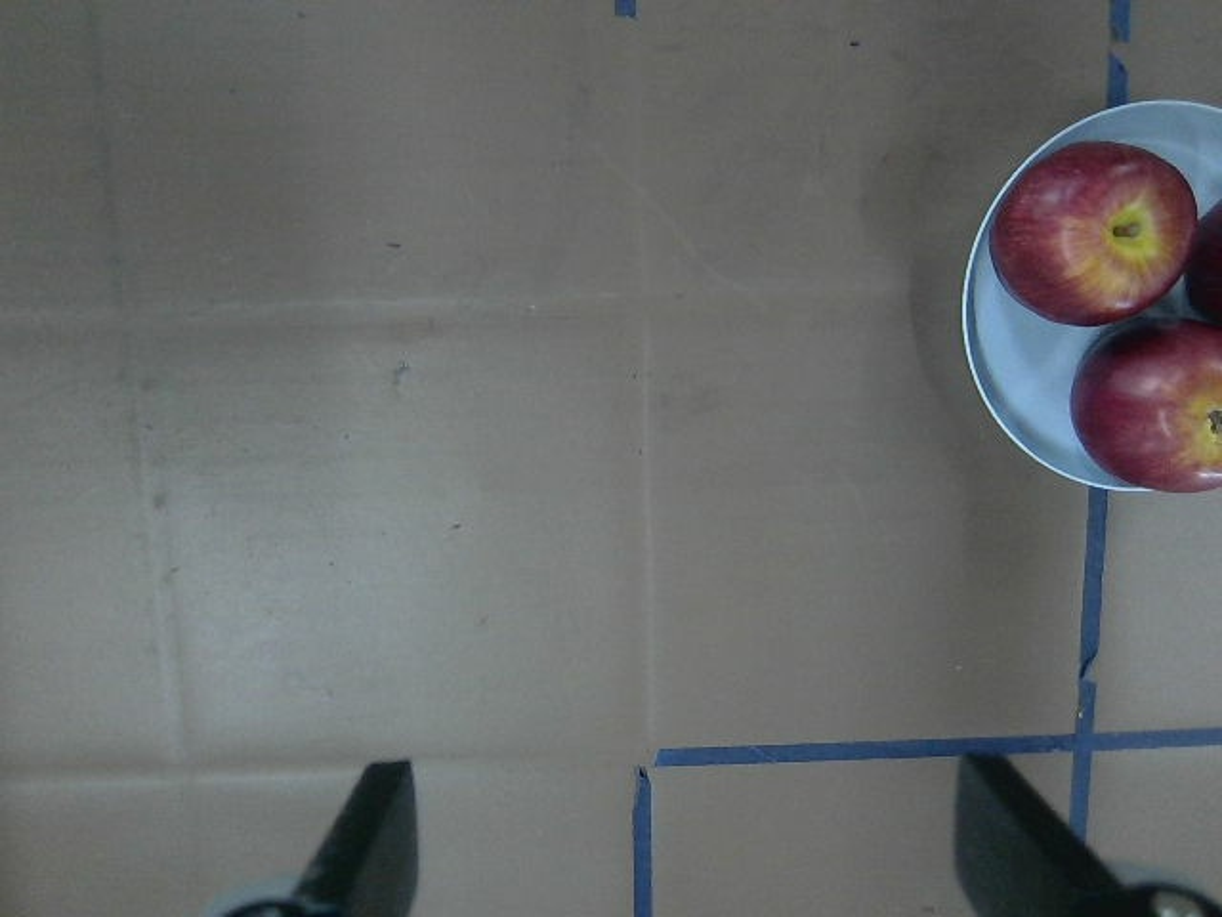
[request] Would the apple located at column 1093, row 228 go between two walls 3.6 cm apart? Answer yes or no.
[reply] no
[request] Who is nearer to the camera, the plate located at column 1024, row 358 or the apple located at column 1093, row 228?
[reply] the apple
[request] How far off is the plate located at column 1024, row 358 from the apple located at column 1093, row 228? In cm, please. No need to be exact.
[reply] 9 cm
